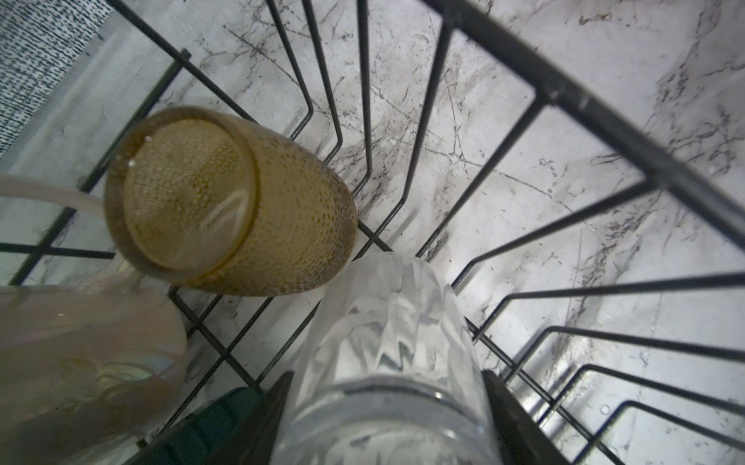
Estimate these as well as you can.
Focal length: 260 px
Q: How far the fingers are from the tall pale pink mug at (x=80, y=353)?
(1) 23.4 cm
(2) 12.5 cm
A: (2) 12.5 cm
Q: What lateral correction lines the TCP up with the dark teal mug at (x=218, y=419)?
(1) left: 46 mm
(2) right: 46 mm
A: (1) left: 46 mm
